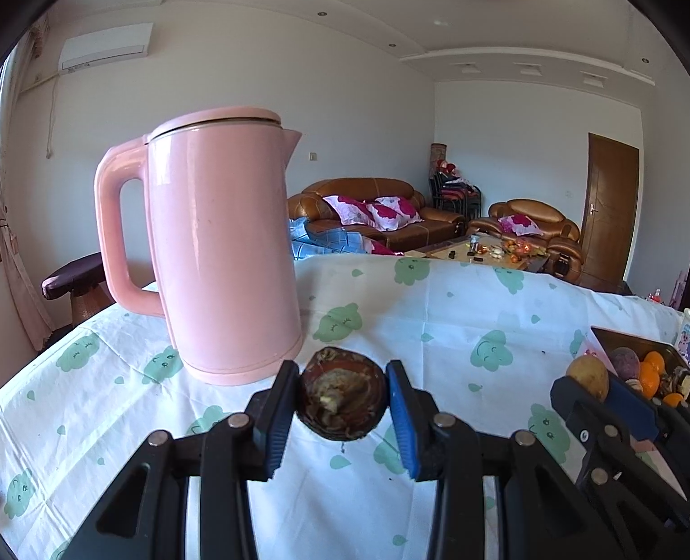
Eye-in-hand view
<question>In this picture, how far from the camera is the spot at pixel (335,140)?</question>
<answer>286.3 centimetres or so.</answer>
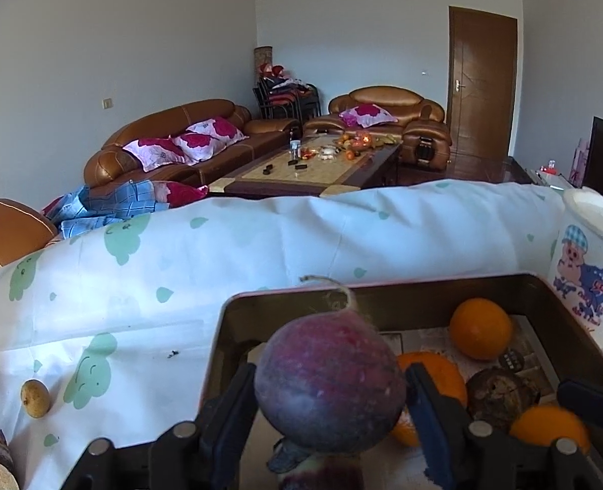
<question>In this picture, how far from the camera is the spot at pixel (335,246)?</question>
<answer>21.9 centimetres or so.</answer>
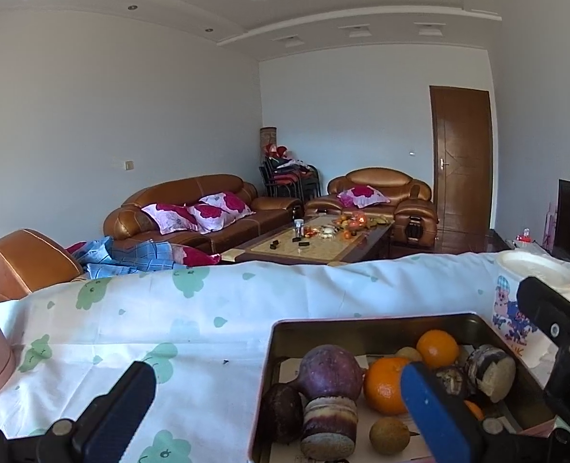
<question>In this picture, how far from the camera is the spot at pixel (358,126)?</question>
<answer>408.8 centimetres or so.</answer>
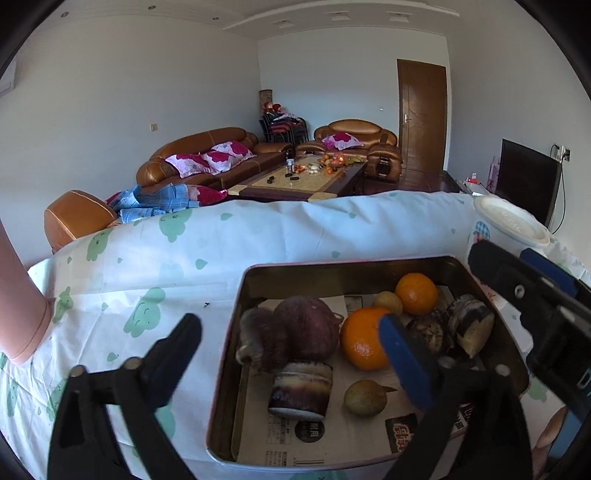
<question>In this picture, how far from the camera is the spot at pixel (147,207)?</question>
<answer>108.0 centimetres or so.</answer>
